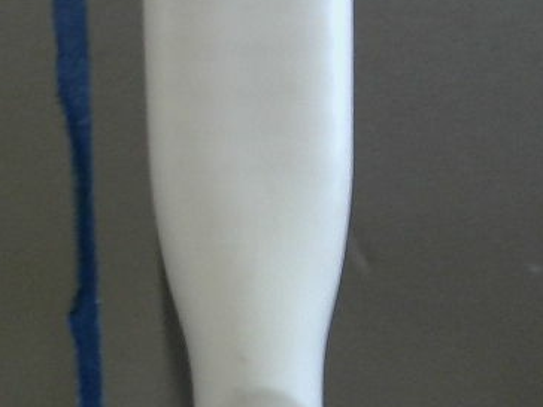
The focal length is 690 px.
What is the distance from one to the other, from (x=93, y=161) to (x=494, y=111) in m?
0.111

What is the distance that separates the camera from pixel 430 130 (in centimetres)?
19.1

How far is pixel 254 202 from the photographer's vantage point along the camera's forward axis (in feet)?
0.432

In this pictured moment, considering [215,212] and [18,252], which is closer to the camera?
[215,212]

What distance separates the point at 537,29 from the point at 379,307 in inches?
3.36

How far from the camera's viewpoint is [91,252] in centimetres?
19.6

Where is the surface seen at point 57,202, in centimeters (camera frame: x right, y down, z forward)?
(-6.2, 0.0, 19.5)

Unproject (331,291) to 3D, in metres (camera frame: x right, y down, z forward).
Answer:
(0.012, 0.017, 0.142)

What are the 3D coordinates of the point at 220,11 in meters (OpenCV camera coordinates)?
(-0.010, -0.038, 0.132)

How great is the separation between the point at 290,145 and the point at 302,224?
1.5 centimetres

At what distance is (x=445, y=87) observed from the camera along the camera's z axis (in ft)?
0.624

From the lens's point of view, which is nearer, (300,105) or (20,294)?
(300,105)

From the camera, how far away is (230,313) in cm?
13.2

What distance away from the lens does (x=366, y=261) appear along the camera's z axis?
19.5 centimetres

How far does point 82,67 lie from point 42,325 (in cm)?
7.6

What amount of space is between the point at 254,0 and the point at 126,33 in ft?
0.226

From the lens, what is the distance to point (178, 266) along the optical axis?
136 millimetres

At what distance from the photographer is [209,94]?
5.21 inches

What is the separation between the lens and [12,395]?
201 millimetres

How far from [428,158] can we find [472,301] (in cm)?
4.0

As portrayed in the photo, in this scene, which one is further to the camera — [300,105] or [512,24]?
[512,24]
